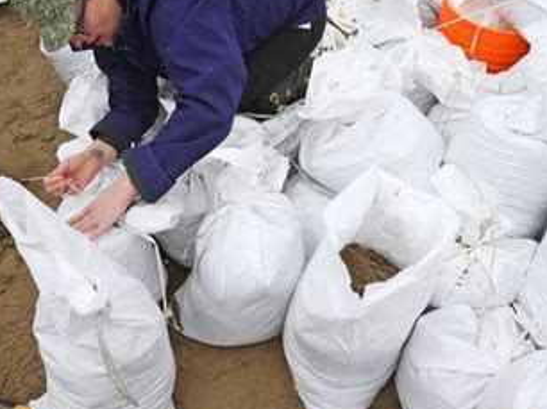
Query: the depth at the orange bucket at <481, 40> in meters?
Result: 2.67 metres
